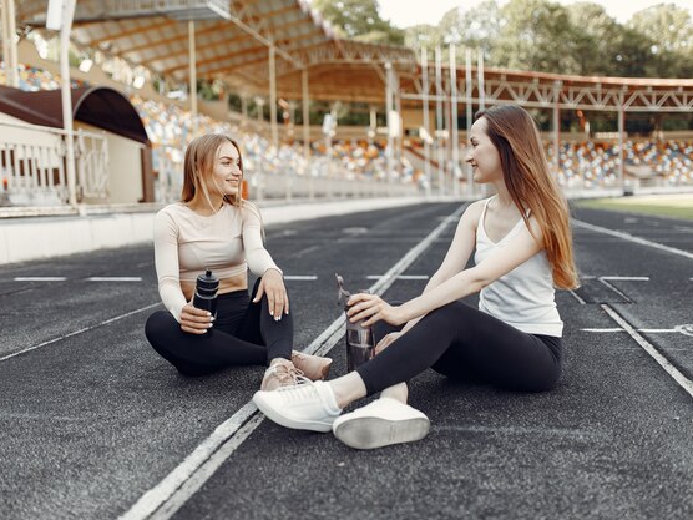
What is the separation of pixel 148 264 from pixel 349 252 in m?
3.31

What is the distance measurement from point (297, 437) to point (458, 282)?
98 cm

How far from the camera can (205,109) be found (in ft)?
157

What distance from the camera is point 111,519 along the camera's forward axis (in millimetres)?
2231

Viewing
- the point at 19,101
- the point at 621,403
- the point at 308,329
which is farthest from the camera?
the point at 19,101

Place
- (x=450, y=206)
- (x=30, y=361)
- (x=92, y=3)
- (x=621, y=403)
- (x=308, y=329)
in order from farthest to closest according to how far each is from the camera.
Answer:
(x=450, y=206) > (x=92, y=3) > (x=308, y=329) > (x=30, y=361) > (x=621, y=403)

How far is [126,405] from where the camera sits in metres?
3.50

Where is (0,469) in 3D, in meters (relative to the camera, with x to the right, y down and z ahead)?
(-1.24, 0.75, 2.67)

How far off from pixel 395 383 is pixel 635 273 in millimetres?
6651

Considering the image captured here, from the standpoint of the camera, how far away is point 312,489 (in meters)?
2.45

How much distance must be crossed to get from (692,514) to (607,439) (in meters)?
0.70

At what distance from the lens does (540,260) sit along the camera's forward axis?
141 inches

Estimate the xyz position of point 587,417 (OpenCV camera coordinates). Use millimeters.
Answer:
(1048, 682, 3247)

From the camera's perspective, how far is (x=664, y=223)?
19571 mm

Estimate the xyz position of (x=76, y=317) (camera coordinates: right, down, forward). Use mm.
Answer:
(-2235, 475, 6153)

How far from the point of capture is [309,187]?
1243 inches

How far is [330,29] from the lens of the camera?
144 feet

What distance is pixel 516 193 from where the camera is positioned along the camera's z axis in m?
3.44

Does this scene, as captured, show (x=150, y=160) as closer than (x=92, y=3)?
Yes

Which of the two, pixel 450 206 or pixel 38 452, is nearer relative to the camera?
pixel 38 452

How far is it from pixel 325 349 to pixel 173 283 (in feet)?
4.28

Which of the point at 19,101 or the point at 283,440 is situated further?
the point at 19,101

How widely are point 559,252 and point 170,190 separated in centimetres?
1639
